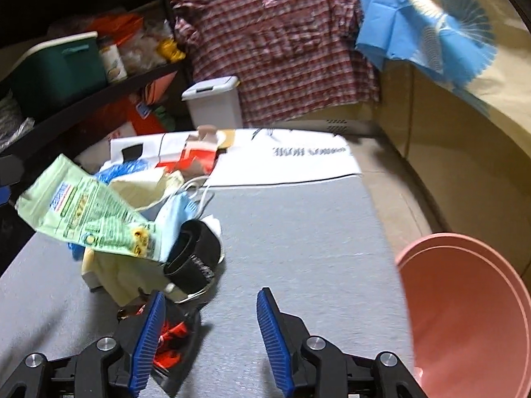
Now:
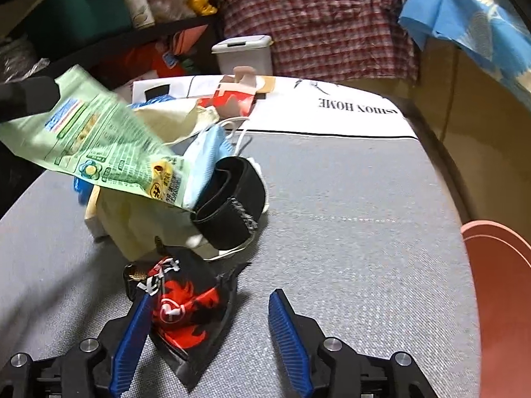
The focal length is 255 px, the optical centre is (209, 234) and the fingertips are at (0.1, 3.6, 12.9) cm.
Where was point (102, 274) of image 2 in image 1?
[99, 318]
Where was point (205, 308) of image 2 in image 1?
[177, 337]
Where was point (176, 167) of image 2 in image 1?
[151, 231]
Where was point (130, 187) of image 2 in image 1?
[119, 249]
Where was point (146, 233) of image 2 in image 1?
[132, 284]
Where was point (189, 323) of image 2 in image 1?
[167, 348]
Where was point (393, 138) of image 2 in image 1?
[338, 178]
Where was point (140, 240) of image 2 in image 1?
[128, 290]
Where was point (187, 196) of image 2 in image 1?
[162, 253]
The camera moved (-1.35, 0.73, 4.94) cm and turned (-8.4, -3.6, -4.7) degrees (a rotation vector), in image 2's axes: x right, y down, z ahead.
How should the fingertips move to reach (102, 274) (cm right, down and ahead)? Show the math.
In image 1: (99, 318)
Lens distortion: too large to triangulate
Depth by eye ≈ 17.0 cm
Right of the camera ≈ -7.7 cm
Down from the camera ≈ 2.9 cm
Offset = (right, down, depth) - fingertips = (-7.7, 2.9, 17.0) - (0.1, 3.6, 12.9) = (-7.8, -0.7, 4.1) cm
Between the fingers? no
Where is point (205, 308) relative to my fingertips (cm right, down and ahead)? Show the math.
In image 1: (177, 337)
Lens distortion: too large to triangulate
Depth by eye ≈ 11.9 cm
Right of the camera = (x - centre x) · depth / focal length = (205 - 209) · 11.9 / 255 = -0.2 cm
Down from the camera = (y - centre y) · depth / focal length = (308 - 234) · 11.9 / 255 = 3.5 cm
Offset = (right, down, depth) - fingertips = (-0.2, 3.5, 11.9) - (0.1, 3.6, 12.9) = (-0.3, -0.1, -1.0) cm
Between the fingers? yes
